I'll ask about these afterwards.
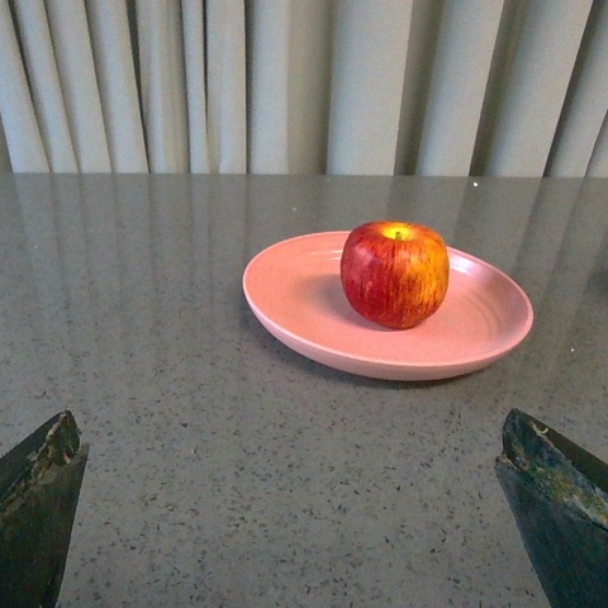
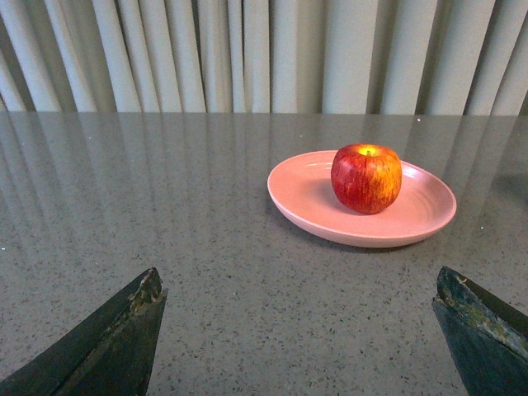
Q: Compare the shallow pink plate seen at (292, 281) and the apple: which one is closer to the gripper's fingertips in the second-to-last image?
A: The apple.
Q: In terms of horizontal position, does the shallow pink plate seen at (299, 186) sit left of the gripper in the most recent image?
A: No.
